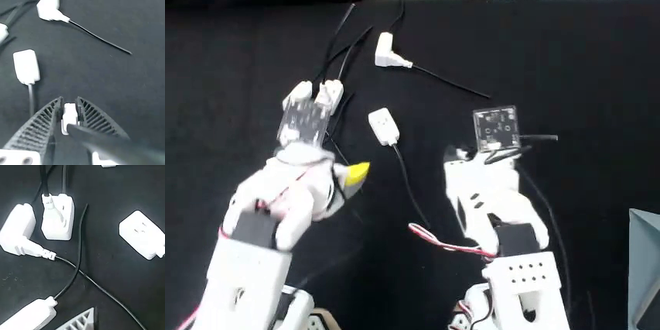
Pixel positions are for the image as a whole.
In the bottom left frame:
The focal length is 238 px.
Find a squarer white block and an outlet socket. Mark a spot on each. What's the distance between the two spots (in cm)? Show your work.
Squarer white block: at (58, 216), depth ≈ 25.5 cm
Outlet socket: at (143, 233), depth ≈ 24.8 cm
Difference in the image plane ≈ 9.2 cm
Depth difference = 25.5 - 24.8 = 0.7 cm
Distance = √(difference in the image plane² + depth difference²) = √(9.2² + 0.7²) = 9.2 cm
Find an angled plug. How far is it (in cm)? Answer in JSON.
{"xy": [18, 229], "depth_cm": 24.8}
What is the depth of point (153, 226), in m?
0.25
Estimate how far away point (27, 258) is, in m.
0.26
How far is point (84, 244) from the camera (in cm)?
26.7
